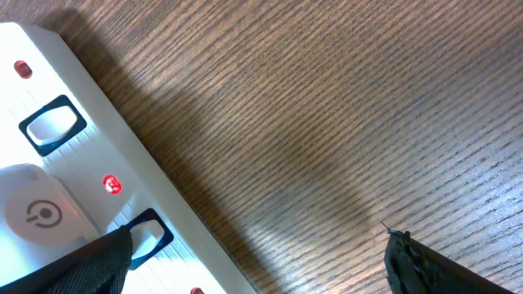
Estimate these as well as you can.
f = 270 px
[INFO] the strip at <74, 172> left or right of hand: Left
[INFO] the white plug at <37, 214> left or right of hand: Left
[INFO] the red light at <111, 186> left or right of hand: Left
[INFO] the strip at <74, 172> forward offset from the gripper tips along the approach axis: 1.4 centimeters
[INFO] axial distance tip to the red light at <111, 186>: 1.2 centimeters
